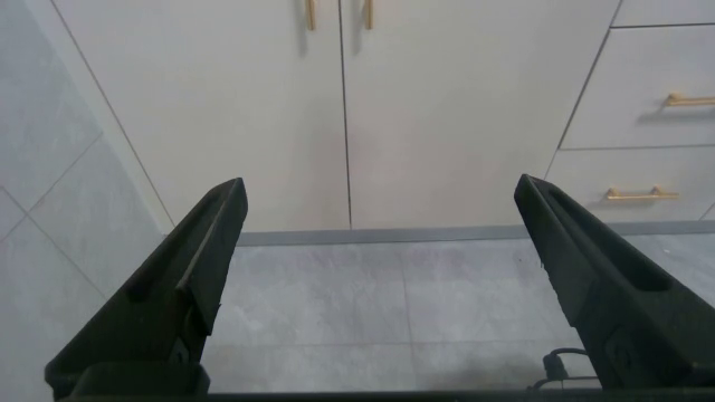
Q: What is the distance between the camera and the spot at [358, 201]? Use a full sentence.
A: Measured from the camera, the spot at [358, 201] is 82.3 cm away.
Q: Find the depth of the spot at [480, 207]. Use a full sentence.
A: The distance between the camera and the spot at [480, 207] comes out to 84.4 cm.
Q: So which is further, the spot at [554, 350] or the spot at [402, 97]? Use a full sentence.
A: Between the spot at [402, 97] and the spot at [554, 350], the one that lies farther from the camera is the spot at [554, 350].
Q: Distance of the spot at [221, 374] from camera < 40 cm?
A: no
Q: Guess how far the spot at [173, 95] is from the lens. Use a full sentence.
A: The depth of the spot at [173, 95] is 62.3 cm.
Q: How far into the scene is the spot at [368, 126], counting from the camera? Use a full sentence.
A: The camera sees the spot at [368, 126] at a depth of 68.3 cm.
